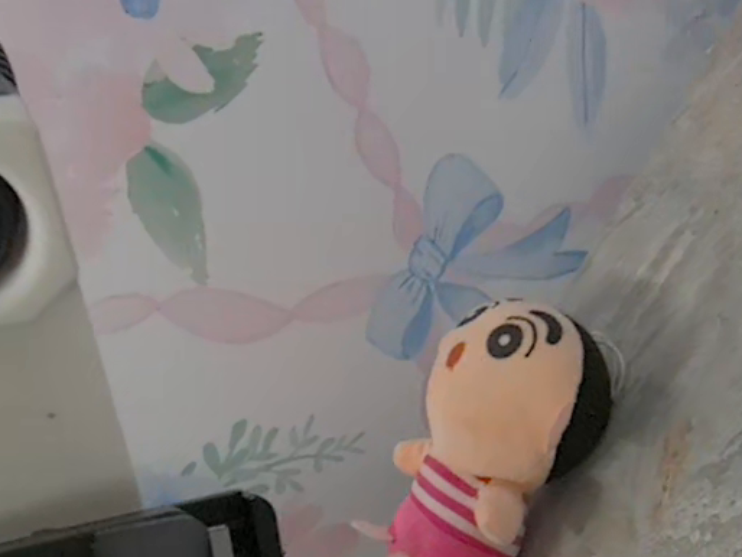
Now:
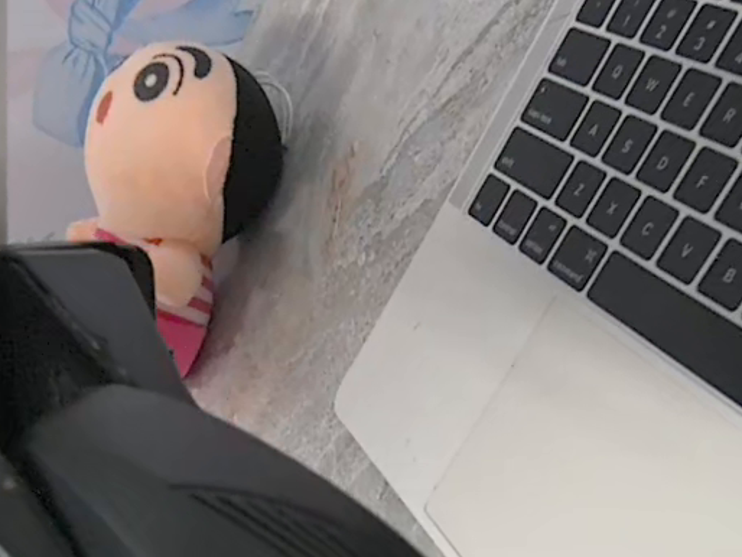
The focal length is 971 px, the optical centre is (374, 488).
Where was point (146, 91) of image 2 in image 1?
[499, 349]
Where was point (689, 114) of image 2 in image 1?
out of view
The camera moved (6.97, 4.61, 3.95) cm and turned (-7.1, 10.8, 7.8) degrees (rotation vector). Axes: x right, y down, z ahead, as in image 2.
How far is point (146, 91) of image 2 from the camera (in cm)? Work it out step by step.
Same point in image 1: (499, 349)
Lens distortion: small, but non-square pixels can throw off triangulation
Depth ≈ 49.0 cm
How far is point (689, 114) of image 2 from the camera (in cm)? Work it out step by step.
Same point in image 1: out of view, so can't triangulate
Depth ≈ 31.1 cm
